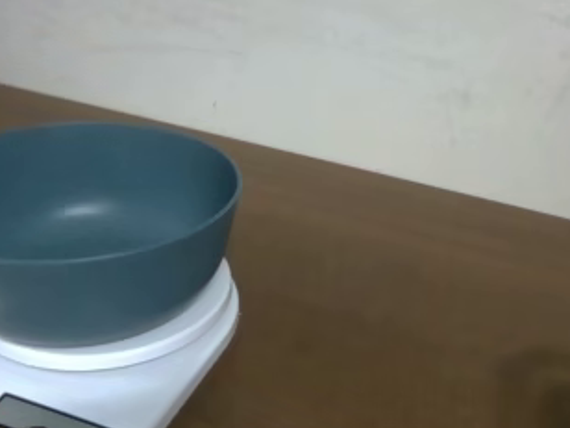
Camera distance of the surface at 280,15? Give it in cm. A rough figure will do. about 61 cm
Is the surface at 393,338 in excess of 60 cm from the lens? no
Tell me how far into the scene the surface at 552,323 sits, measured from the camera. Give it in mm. about 419 mm
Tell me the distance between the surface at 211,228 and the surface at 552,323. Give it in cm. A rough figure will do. about 27 cm
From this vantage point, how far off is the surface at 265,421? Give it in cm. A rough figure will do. about 32 cm
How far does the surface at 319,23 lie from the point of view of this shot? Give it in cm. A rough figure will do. about 60 cm
